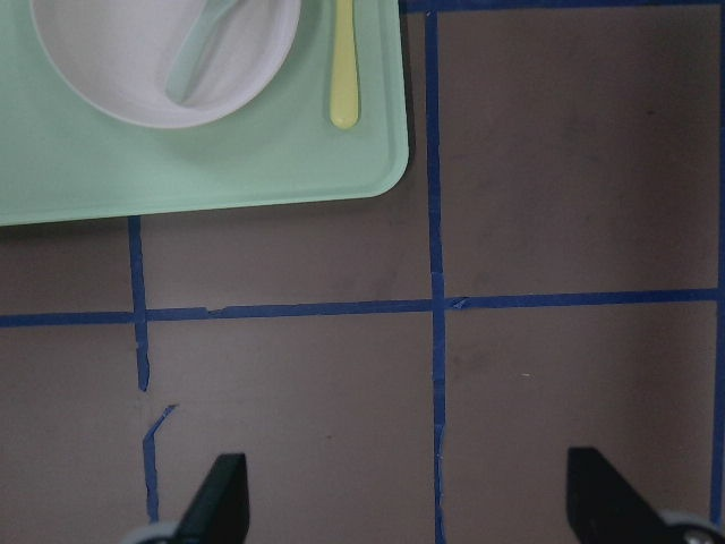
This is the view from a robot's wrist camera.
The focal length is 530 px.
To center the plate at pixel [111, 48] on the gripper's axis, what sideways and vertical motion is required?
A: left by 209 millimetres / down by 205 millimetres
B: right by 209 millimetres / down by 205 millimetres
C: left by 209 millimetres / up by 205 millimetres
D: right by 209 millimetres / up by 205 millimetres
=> C: left by 209 millimetres / up by 205 millimetres
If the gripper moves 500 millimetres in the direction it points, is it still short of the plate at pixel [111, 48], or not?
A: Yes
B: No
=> B: No
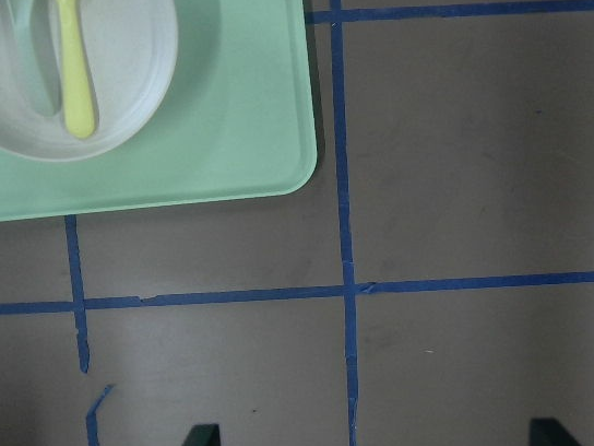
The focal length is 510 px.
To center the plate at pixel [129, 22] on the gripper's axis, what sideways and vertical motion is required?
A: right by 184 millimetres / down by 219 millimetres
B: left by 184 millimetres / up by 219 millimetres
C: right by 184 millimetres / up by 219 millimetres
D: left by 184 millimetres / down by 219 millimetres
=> B: left by 184 millimetres / up by 219 millimetres
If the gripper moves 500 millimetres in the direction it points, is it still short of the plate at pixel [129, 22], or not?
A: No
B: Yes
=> A: No
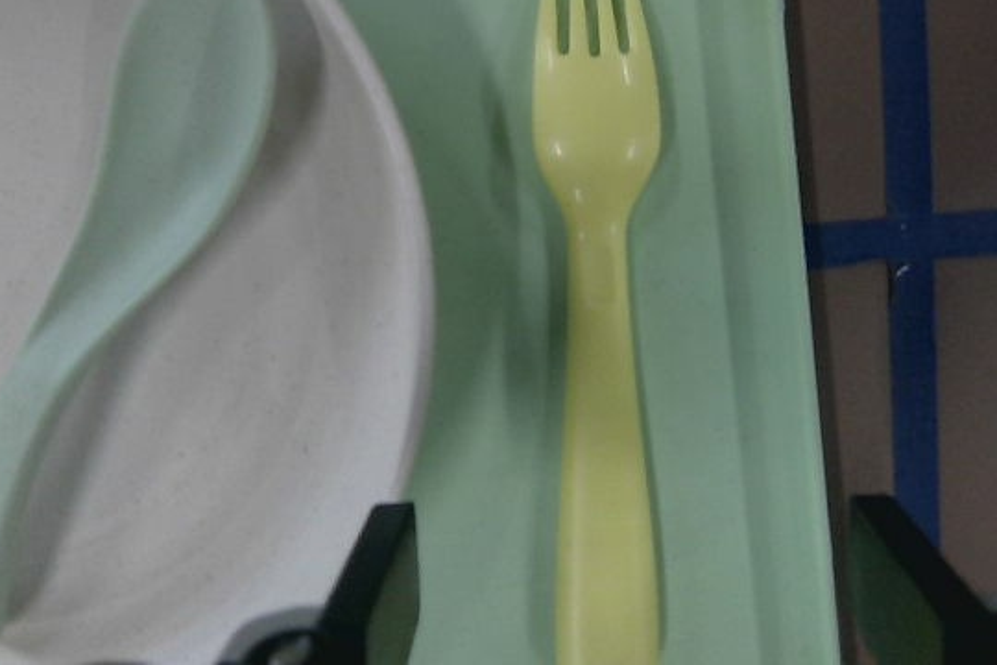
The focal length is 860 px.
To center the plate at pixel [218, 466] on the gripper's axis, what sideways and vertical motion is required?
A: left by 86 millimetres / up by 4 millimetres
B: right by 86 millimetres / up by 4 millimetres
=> A: left by 86 millimetres / up by 4 millimetres
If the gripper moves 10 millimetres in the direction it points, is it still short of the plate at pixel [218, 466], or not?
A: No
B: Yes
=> B: Yes
